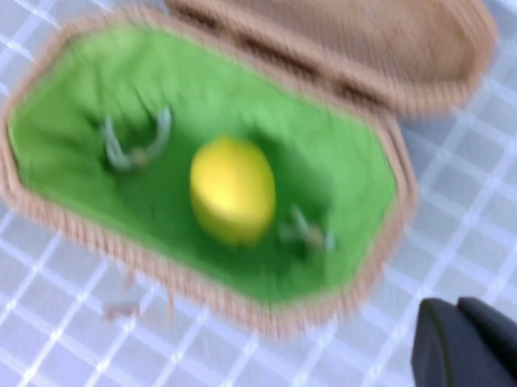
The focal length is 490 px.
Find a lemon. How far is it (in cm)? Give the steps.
Pixel: (232, 181)
Edges: (233, 138), (233, 246)
Size in the image = 246 - 138 = 108 px
True size ≈ 8.3 cm
Distance from the camera = focal length · true size / size in the image = 490 · 8.3 / 108 = 37.7 cm
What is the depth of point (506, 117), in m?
0.44
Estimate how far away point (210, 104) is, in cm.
38.8
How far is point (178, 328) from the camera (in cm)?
41.3
